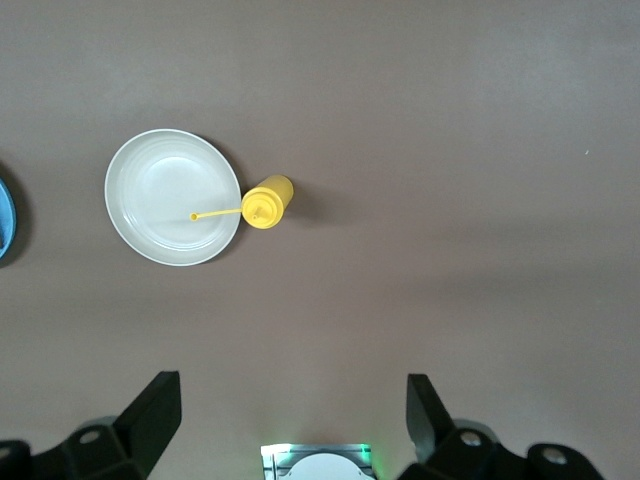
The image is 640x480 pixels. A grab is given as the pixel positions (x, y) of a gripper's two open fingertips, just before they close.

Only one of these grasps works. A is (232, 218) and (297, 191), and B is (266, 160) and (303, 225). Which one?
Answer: A

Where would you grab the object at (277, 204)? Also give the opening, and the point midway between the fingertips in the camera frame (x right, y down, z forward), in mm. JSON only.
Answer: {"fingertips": [[243, 183], [286, 225]], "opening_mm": 68, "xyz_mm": [-67, -43, 453]}

